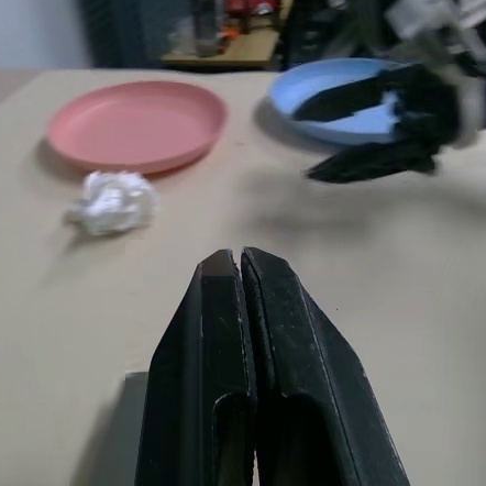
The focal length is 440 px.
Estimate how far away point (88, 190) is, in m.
0.342
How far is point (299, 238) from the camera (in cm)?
32.9
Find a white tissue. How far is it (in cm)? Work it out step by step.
Position in the image: (119, 202)
Edge pixels: (76, 202), (157, 205)
Size in the image = √((157 − 76)² + (205 − 202)²) = 81 px
True size ≈ 6.6 cm
Distance from the camera = focal length × true size / size in the image = 440 × 6.6 / 81 = 35.9 cm
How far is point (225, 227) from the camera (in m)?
0.347
